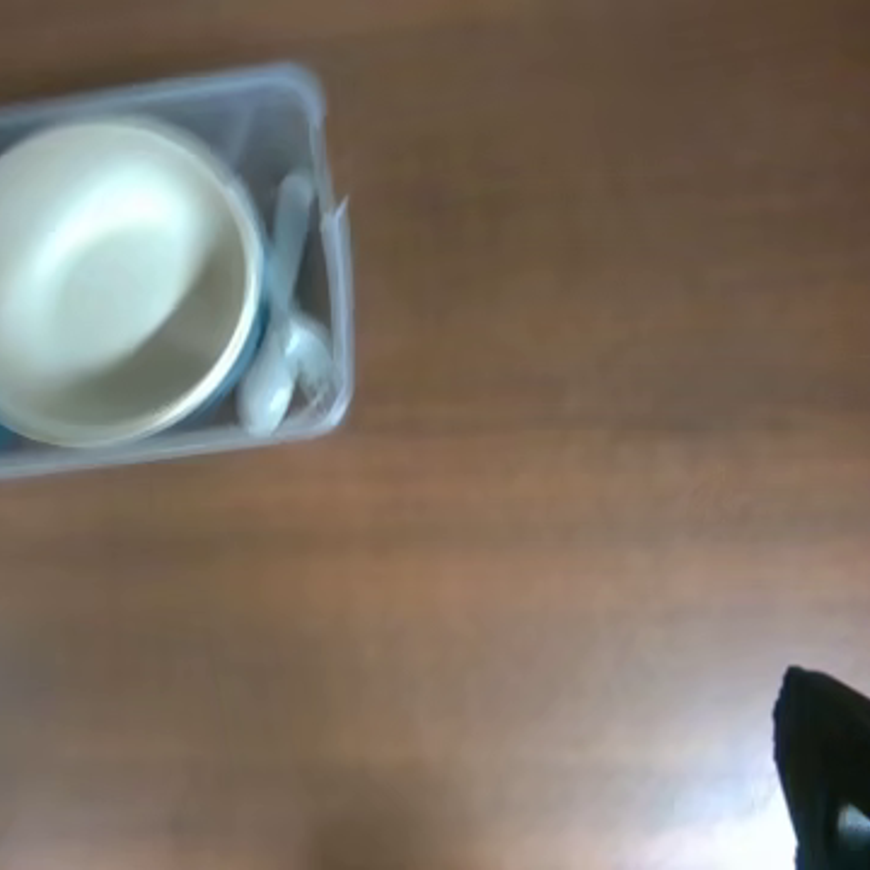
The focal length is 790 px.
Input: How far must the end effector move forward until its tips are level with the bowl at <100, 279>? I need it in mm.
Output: around 389 mm
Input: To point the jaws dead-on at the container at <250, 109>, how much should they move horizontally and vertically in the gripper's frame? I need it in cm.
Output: 6.2 cm left and 5.4 cm up
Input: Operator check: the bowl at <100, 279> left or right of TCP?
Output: left
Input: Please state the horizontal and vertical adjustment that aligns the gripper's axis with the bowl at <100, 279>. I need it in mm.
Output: 156 mm left and 39 mm down
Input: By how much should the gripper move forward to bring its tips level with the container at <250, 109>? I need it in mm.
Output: around 393 mm
